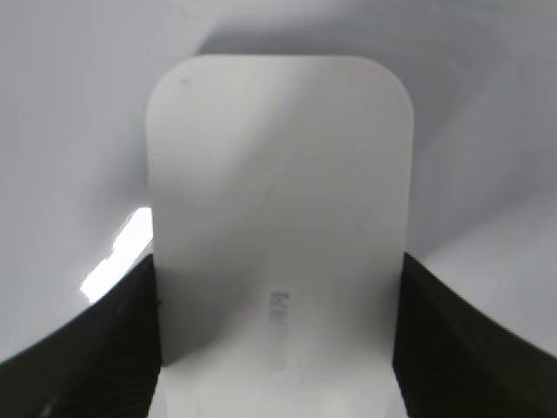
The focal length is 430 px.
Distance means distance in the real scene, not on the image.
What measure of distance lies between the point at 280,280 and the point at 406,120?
0.166ft

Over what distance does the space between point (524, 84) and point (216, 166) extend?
0.09 metres

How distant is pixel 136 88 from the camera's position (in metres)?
0.13

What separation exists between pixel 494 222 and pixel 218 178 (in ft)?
0.30

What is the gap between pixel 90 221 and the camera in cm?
14.1

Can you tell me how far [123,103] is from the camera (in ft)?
0.42

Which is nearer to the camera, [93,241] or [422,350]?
[422,350]

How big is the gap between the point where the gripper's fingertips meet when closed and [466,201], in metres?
0.07

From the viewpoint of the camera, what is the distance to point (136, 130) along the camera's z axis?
0.13m

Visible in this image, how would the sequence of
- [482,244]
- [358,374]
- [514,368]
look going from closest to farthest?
[514,368]
[358,374]
[482,244]

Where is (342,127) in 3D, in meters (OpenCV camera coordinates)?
(0.015, -0.016, 0.103)

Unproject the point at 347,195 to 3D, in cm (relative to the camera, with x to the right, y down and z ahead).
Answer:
(1.7, 0.1, 10.6)

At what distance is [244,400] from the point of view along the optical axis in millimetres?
118

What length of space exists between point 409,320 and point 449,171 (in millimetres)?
56

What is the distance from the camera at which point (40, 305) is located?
0.15m

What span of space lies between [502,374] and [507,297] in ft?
0.31

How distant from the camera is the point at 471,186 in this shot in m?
0.14

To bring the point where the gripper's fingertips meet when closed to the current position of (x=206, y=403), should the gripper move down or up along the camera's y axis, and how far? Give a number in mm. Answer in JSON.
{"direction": "down", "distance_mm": 32}

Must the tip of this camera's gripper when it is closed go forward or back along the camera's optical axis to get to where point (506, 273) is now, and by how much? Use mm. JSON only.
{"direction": "forward", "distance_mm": 23}

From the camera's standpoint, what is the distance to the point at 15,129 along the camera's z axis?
0.13 meters

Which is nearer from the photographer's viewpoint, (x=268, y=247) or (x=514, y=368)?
(x=514, y=368)

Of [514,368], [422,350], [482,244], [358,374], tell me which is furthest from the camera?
[482,244]

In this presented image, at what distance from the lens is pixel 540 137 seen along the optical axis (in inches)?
5.12

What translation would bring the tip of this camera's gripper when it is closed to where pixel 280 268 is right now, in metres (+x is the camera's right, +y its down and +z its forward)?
(0.001, -0.006, -0.012)

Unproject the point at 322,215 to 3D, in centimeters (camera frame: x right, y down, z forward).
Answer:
(1.1, 0.6, 10.7)
